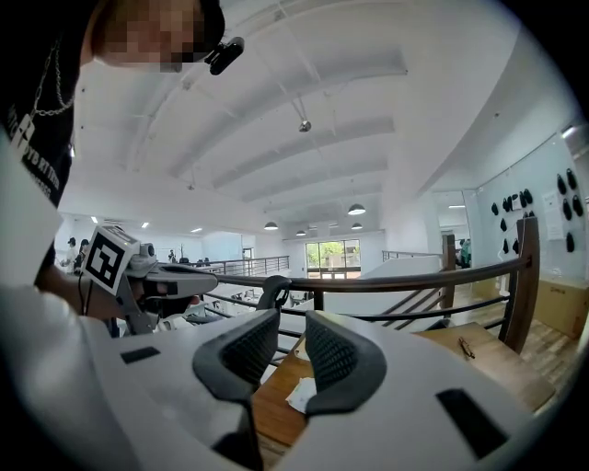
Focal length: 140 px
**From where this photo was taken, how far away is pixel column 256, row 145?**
283 cm.

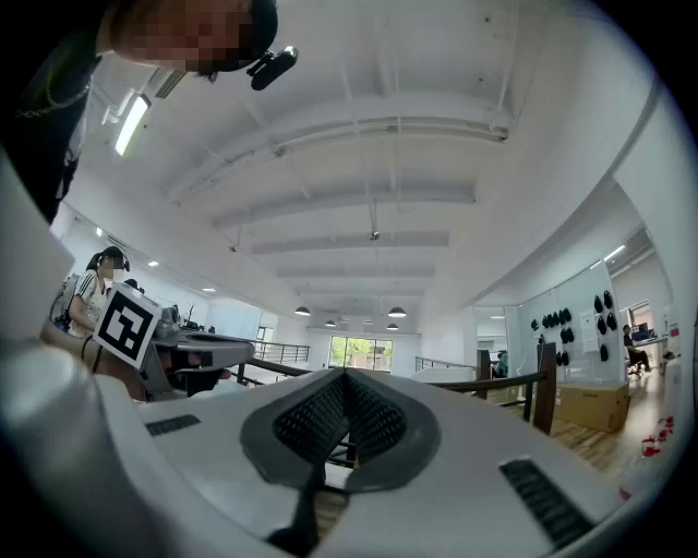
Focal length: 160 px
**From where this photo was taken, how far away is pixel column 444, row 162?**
184 cm.

